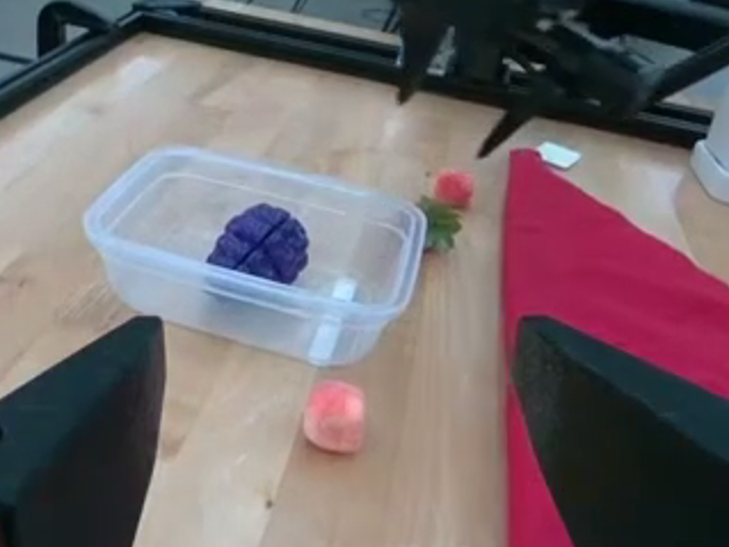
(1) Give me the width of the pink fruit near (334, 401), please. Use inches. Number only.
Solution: 1.0
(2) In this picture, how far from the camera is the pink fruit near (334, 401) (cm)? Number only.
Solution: 32.8
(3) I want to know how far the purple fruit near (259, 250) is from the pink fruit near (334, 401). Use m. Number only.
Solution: 0.101
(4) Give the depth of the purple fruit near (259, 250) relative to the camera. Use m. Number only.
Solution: 0.398
